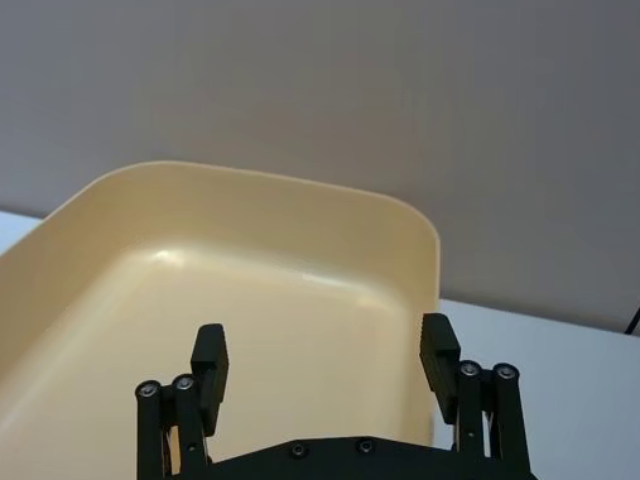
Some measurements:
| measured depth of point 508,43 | 26.8 cm |
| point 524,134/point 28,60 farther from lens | point 28,60 |
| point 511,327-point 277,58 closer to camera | point 277,58 |
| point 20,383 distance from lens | 30.2 cm |
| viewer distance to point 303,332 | 35.0 cm |
